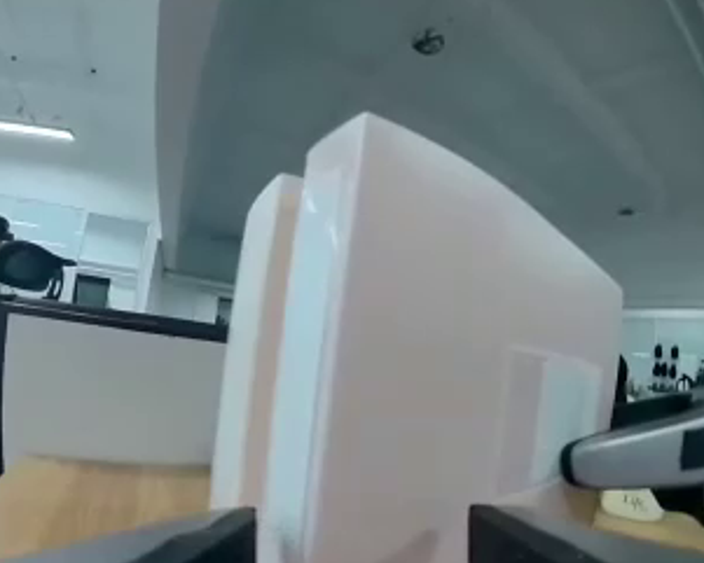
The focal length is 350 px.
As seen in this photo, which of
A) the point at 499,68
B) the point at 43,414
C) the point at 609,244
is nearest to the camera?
the point at 43,414

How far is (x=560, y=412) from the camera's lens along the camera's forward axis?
0.15 meters

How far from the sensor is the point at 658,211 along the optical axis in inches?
151.13

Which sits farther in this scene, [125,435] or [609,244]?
[609,244]

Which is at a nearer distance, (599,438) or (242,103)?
(599,438)

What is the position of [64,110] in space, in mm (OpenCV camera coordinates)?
(-3408, -2165, 3454)

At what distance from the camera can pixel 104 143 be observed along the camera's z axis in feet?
12.90

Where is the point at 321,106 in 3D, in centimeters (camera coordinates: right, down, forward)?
(-31.8, -184.4, 358.5)

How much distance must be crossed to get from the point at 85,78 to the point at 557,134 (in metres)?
5.06

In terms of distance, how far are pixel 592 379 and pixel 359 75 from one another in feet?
11.70

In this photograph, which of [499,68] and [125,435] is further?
[499,68]

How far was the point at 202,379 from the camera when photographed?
0.58 m

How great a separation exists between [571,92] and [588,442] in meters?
3.72

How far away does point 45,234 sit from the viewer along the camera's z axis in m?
3.69

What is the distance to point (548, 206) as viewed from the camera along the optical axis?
456.6 cm

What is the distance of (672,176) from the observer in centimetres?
328.1

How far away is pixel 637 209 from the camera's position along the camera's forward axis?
3900 mm

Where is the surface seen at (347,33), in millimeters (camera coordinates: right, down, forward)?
(-47, -2064, 2693)

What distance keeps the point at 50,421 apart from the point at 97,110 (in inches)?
183.41

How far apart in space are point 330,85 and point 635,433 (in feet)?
12.29

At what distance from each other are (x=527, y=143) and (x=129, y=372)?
4199 millimetres

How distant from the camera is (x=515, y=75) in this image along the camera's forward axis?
2.79m

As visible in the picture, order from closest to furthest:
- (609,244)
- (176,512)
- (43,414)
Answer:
(176,512) < (43,414) < (609,244)
